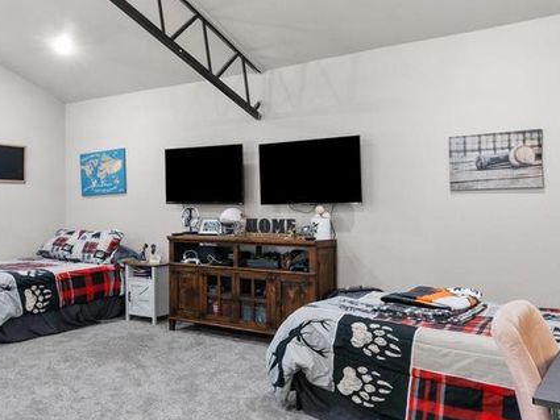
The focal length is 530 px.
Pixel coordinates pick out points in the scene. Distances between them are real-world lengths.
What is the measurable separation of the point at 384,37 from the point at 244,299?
2468 mm

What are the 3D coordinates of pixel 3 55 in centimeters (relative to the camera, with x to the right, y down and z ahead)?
(-308, -171, 568)

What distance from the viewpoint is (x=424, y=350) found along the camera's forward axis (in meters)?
2.65

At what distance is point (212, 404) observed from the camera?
10.3ft

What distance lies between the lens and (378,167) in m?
4.68

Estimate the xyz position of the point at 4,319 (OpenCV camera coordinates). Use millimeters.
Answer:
(-2351, 933, 4254)

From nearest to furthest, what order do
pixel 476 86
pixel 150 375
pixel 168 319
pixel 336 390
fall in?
pixel 336 390
pixel 150 375
pixel 476 86
pixel 168 319

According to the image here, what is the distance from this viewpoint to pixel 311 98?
4.99m

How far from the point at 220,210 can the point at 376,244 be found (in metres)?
1.63

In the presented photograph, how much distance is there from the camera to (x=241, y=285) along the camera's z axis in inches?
187

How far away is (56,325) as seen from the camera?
15.7 ft

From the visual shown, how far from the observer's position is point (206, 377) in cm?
365

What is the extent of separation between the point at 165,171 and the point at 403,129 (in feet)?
8.29

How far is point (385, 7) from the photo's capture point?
414cm

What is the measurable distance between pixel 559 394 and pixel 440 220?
328cm

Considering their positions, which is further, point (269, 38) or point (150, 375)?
point (269, 38)

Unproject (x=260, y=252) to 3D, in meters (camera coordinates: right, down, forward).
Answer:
(-0.20, 0.40, 4.98)

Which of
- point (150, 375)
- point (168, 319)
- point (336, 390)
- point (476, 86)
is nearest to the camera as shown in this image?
point (336, 390)

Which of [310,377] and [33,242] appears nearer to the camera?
[310,377]

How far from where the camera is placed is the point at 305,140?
16.3 feet

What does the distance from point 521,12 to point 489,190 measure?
1248 millimetres

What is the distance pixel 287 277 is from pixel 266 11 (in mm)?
2155
